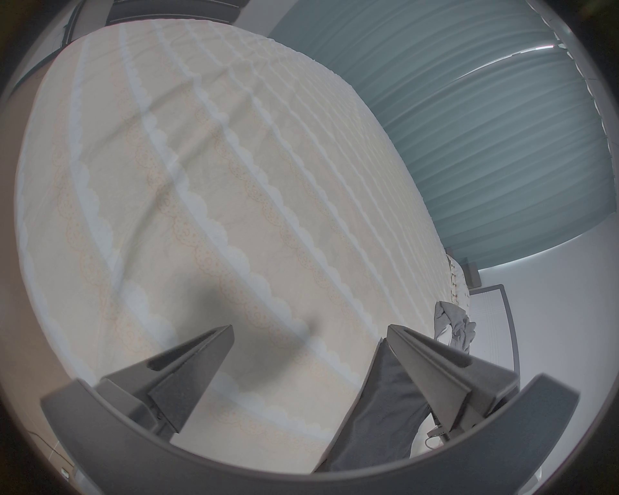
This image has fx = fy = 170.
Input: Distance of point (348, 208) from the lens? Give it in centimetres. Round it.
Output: Its depth is about 26 cm.
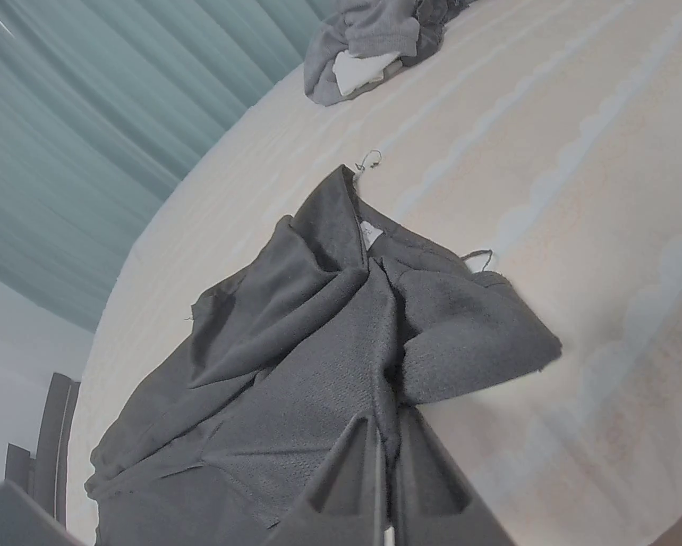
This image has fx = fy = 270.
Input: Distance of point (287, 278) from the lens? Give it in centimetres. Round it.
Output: Its depth is about 18 cm.
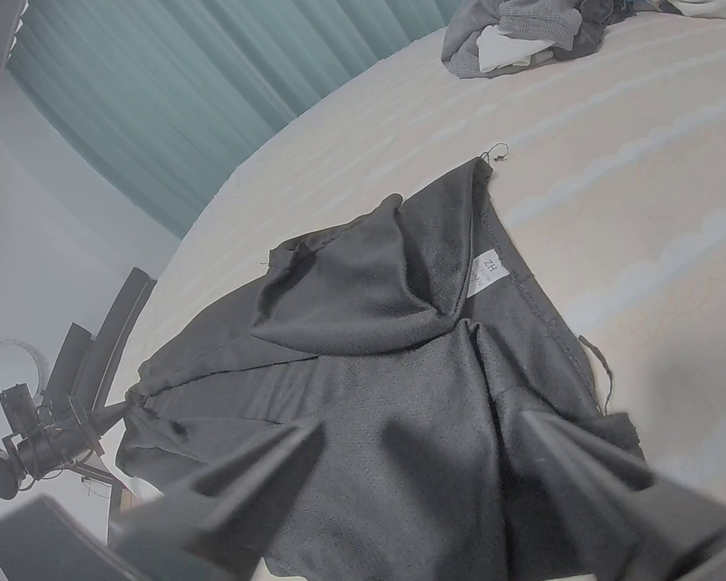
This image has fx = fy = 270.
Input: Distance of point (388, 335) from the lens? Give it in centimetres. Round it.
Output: Its depth is about 14 cm.
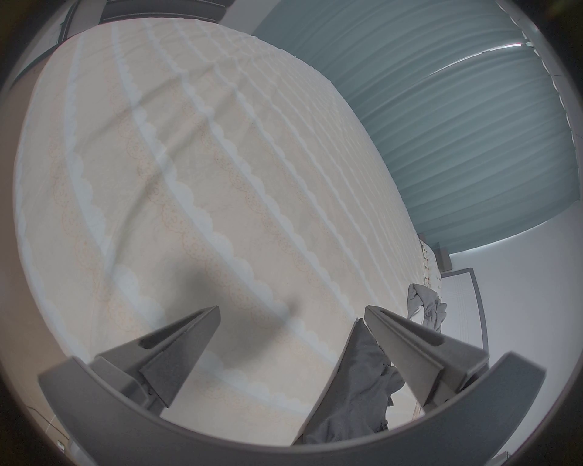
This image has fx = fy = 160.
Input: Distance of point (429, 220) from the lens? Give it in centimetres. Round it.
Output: Its depth is about 125 cm.
